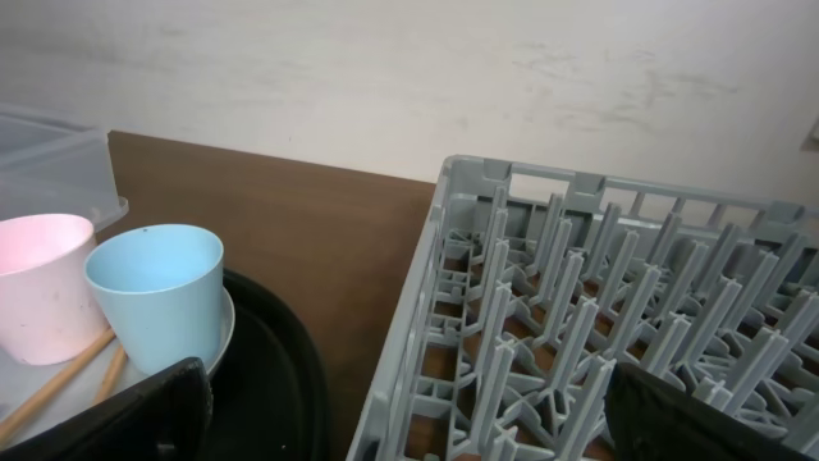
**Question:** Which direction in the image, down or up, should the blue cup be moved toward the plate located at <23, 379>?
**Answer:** down

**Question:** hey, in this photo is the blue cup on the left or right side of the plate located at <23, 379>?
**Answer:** right

